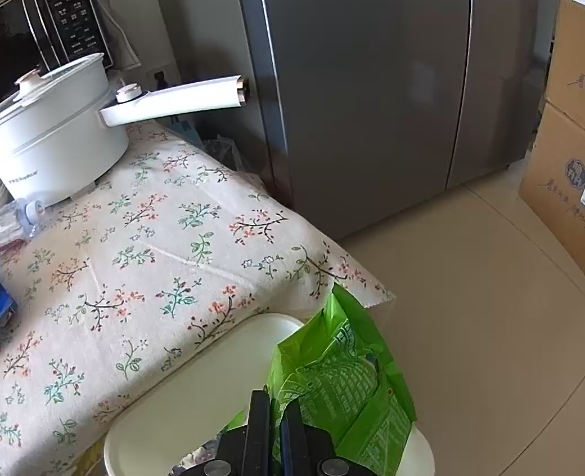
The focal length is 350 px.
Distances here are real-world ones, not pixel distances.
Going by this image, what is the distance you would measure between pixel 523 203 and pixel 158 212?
912mm

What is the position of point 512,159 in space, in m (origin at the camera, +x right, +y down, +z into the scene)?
(0.658, -0.272, 0.885)

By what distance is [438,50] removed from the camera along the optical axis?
514 millimetres

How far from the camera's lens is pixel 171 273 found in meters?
0.304

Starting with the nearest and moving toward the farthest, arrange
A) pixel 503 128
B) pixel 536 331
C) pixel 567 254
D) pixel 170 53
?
pixel 536 331, pixel 567 254, pixel 503 128, pixel 170 53

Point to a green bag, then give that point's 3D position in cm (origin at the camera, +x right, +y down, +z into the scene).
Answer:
(345, 383), at (2.2, 5.9, 13.1)

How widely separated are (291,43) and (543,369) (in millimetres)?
672

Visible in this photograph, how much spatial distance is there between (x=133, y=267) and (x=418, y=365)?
0.465 m

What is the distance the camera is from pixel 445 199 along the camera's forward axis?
82.5 centimetres

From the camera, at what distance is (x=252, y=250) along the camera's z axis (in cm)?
31.0

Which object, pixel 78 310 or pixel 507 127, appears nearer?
pixel 78 310

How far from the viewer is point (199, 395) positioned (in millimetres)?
303

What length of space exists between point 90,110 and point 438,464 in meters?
0.719

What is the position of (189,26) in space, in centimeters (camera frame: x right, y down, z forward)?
(-20.3, -46.3, 61.6)

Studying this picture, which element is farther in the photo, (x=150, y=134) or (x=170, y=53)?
(x=170, y=53)

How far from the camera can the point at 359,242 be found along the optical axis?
0.730 m

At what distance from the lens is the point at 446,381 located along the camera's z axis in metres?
0.503

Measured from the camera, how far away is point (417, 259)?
688mm
